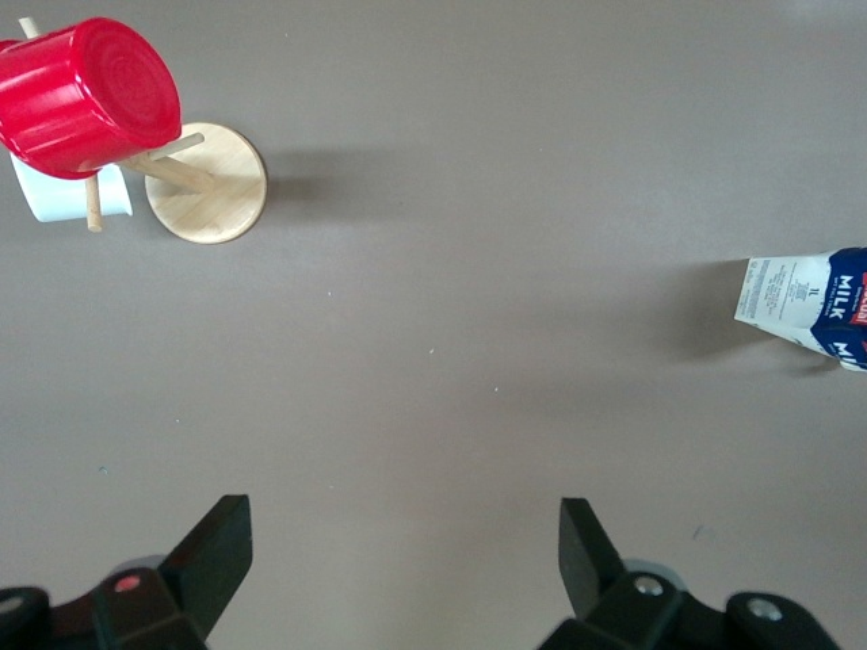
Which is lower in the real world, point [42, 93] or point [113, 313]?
Point [113, 313] is lower.

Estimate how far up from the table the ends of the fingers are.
The drop is 16.9 inches.

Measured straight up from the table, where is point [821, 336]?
Its height is 4.9 inches.

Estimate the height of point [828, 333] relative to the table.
Its height is 5.2 inches.

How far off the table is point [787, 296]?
It's 2.9 inches up.

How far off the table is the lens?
It's 23.0 inches up.

